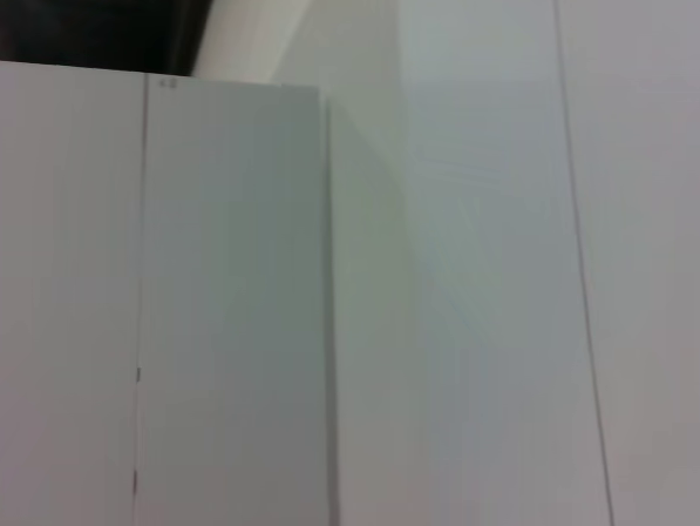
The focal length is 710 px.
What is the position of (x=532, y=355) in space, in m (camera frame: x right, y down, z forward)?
(0.174, 0.088, 0.674)

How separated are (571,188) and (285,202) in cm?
73.8

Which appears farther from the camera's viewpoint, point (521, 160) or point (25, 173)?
point (25, 173)

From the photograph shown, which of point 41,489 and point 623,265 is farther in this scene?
point 41,489

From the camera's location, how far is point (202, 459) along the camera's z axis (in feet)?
3.983

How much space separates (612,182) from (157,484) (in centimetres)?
92.3

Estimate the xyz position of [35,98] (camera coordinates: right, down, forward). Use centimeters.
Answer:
(-54.6, -28.7, 125.8)

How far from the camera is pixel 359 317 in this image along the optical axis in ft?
3.603

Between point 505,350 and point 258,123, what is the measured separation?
0.771 meters

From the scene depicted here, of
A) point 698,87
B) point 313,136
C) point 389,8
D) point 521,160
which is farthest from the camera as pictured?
point 313,136

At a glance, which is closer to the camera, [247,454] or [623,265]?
[623,265]

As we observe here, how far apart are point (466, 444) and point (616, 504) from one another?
0.226m

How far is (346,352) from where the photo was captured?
45.42 inches

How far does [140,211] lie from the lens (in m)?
1.259

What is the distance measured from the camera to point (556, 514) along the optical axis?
63.9cm

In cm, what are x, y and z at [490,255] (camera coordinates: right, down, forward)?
(14.9, -0.8, 74.7)

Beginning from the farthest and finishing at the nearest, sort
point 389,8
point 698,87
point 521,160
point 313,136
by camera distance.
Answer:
point 313,136, point 389,8, point 521,160, point 698,87

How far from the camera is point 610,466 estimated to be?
1.899 ft

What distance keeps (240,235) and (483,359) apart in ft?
2.112

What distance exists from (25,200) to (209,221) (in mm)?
305

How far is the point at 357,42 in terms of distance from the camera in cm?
115.1

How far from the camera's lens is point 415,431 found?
897 mm

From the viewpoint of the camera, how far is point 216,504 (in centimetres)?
120.8
